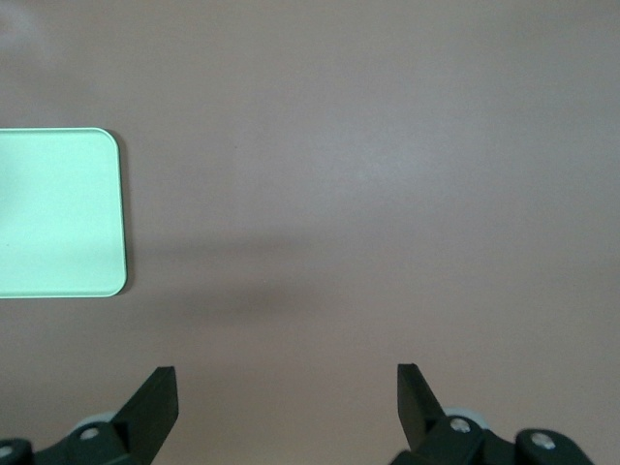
Relative to the camera, the tray at pixel (59, 214) sits at a depth of 23 inches.
From where the picture was taken, the spot at (312, 414) is about 24 inches away.
Judging by eye, the spot at (300, 340) is 24 inches from the camera.
The spot at (407, 18) appears at a camera distance of 22 inches.
The camera sees the spot at (503, 434) at a depth of 25 inches.
